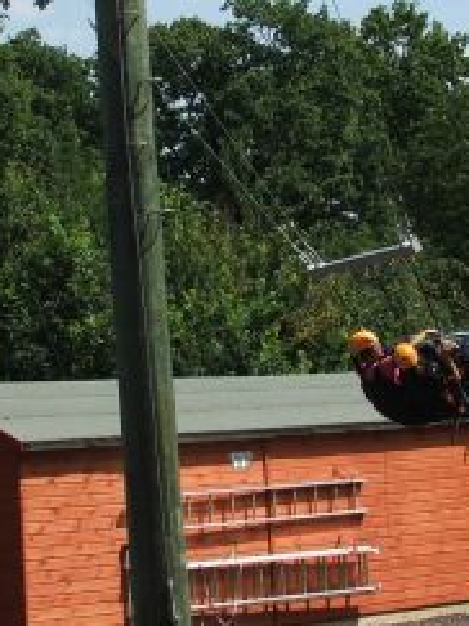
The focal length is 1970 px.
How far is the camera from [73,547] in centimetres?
2079

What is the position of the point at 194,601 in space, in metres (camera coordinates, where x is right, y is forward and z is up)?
(-0.43, 21.43, -3.08)

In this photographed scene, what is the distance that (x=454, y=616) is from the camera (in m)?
23.6

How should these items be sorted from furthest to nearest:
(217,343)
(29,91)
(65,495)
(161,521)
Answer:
(29,91) → (217,343) → (65,495) → (161,521)

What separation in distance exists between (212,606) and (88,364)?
16776 millimetres

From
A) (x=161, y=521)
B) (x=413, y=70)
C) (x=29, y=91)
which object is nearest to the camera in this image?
(x=161, y=521)

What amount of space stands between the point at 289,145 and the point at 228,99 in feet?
8.35

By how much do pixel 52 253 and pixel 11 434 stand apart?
726 inches

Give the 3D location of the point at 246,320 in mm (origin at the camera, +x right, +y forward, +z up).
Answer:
(215, 36904, -140)

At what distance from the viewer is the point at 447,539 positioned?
80.1ft

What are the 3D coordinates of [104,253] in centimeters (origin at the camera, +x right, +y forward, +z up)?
(-252, 3810, 114)

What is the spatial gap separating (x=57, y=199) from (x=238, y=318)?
1105cm

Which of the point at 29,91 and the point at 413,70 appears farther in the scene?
the point at 413,70

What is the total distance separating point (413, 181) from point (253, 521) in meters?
32.8

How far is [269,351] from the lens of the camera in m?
36.6

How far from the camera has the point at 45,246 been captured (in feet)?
127

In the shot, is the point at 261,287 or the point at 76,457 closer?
the point at 76,457

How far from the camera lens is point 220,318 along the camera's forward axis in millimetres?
36856

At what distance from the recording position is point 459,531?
80.8 ft

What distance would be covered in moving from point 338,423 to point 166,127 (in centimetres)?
4051

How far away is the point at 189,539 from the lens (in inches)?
846

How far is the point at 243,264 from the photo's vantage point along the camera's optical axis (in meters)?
40.6

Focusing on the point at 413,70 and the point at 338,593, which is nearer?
the point at 338,593
